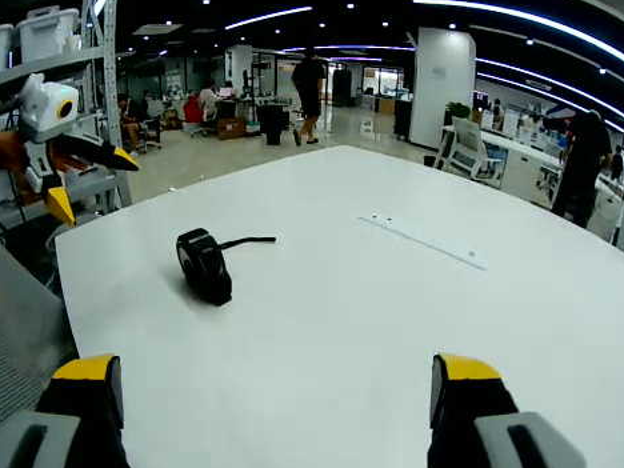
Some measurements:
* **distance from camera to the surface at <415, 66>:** 471 cm
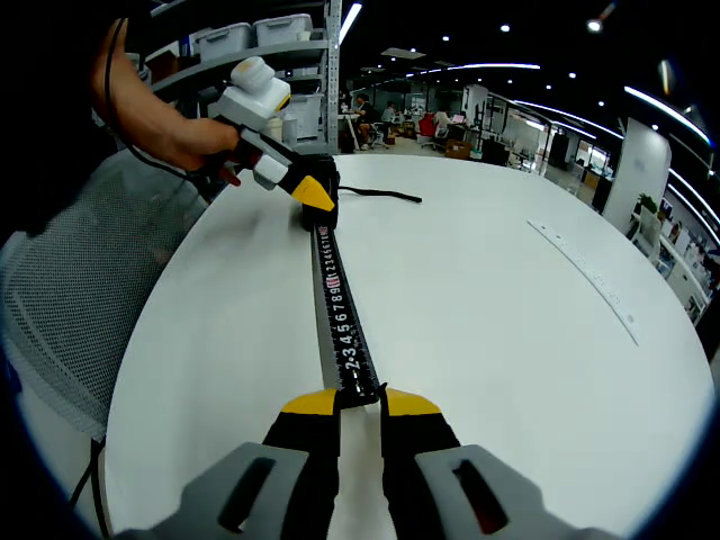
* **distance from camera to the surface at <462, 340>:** 17 cm
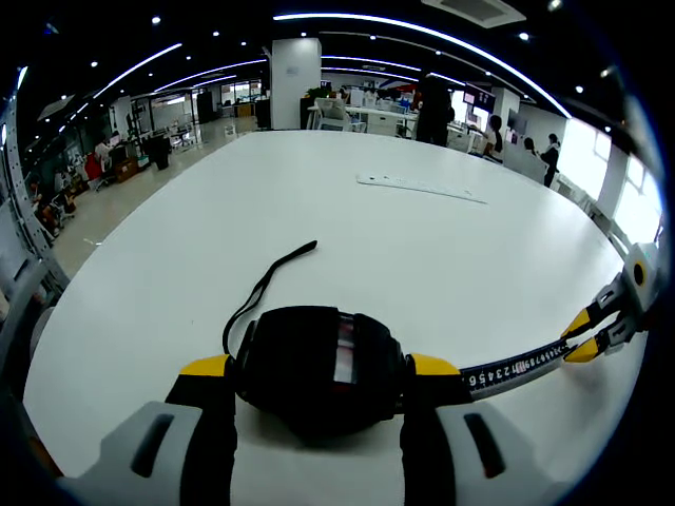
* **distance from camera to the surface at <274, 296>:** 19 cm
